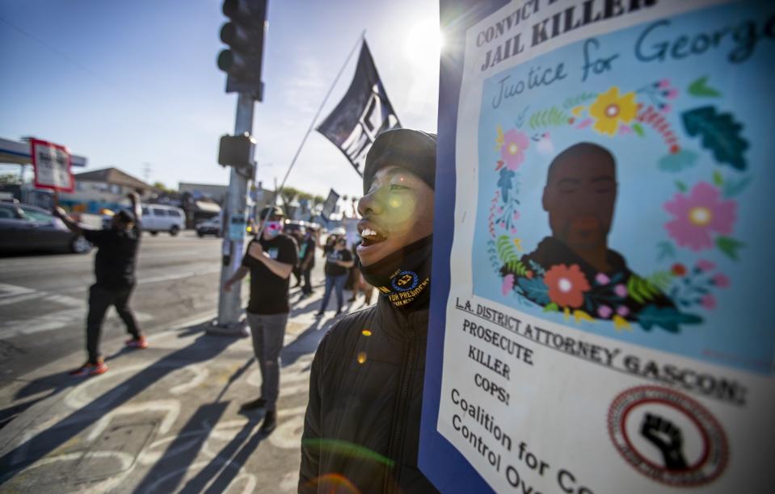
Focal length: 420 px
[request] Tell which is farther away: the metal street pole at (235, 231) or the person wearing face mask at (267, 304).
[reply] metal street pole
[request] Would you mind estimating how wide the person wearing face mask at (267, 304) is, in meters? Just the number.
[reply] 0.51
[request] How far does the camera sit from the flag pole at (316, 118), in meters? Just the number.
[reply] 2.78
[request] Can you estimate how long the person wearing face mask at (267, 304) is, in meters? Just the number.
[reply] 1.73
